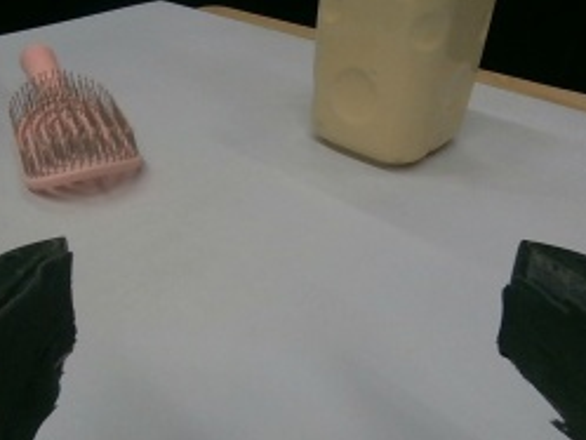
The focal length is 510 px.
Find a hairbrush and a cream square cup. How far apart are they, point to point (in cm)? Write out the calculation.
Hairbrush: pixel (74, 135), depth ≈ 31.5 cm
Cream square cup: pixel (405, 5), depth ≈ 25.9 cm
Gap across the image ≈ 19.4 cm
Depth gap = 31.5 - 25.9 = 5.6 cm
Distance = sqrt(gap across the image^2 + depth gap^2) = sqrt(19.4^2 + 5.6^2) = 20.2 cm
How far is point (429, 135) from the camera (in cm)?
30.7
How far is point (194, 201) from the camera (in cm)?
29.1
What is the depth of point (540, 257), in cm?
7.8
